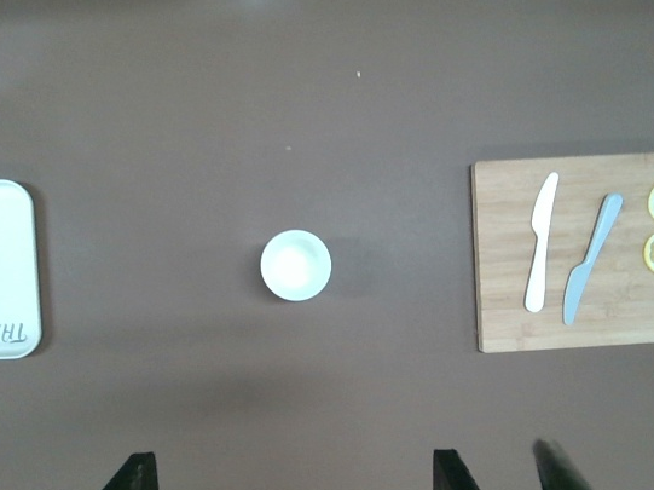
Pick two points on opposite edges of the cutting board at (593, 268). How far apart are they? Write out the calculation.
Actual size ~ 23.9 cm
Endpoints: (589, 156), (597, 345)
Size in pixels = sqrt((597 - 589)**2 + (345 - 156)**2) = 189 px
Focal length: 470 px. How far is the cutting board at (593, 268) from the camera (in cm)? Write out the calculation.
Depth = focal length * actual size / size in pixels = 470 * 23.9 / 189 = 59.4 cm
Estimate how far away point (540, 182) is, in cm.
57.9
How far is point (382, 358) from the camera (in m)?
0.595
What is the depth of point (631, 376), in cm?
60.1
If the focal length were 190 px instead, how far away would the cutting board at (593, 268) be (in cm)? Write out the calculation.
Depth = focal length * actual size / size in pixels = 190 * 23.9 / 189 = 24.0 cm
